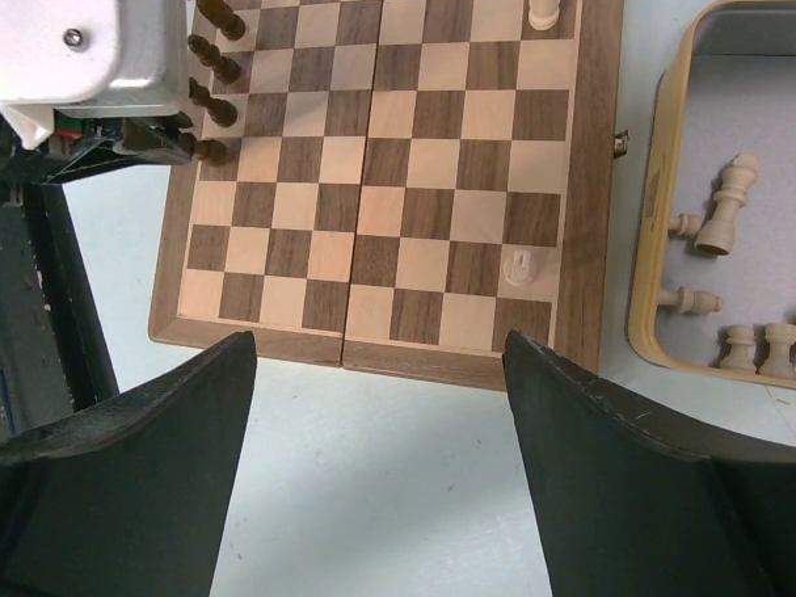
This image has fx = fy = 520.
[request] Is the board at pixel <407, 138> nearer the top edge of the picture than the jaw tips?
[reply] Yes.
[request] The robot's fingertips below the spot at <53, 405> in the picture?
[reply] No.
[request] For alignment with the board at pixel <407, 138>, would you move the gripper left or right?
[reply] The answer is right.
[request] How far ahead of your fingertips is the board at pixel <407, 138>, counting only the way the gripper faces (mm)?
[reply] 184 mm along the approach axis.
